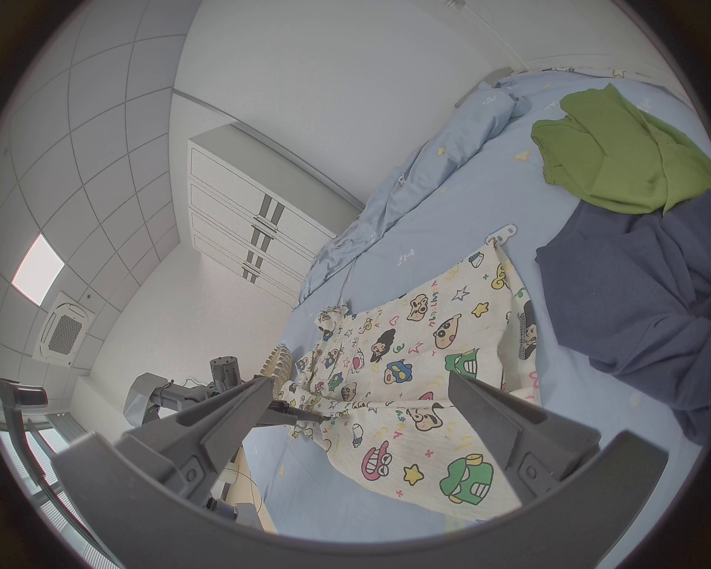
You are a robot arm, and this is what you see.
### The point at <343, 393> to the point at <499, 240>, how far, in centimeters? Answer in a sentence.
The distance is about 36.9 centimeters.

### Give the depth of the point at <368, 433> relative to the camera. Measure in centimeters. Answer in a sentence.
I'd estimate 22.6 centimeters.

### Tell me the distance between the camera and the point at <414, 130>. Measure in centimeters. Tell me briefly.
115.2 centimeters or so.

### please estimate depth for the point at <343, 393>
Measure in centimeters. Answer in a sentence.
It's about 33.5 centimeters away.

